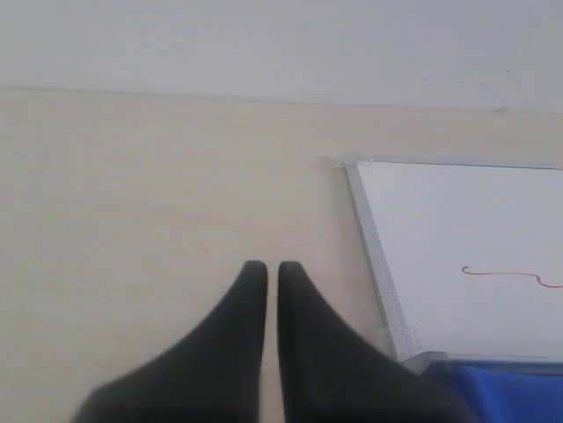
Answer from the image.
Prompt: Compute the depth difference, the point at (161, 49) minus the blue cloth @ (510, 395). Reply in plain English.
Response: The camera's distance to the point at (161, 49) is greater than its distance to the blue cloth @ (510, 395) by 0.384 meters.

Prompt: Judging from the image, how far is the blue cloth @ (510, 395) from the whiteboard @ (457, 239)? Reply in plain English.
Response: The distance from the blue cloth @ (510, 395) to the whiteboard @ (457, 239) is 0.178 meters.

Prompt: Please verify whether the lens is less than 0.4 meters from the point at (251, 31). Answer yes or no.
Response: No.

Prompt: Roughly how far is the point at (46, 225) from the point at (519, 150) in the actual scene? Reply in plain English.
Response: The vector from the point at (46, 225) to the point at (519, 150) has a length of 0.557 meters.

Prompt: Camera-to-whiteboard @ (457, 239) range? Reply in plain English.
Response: The z-distance from the camera to the whiteboard @ (457, 239) is 0.407 meters.

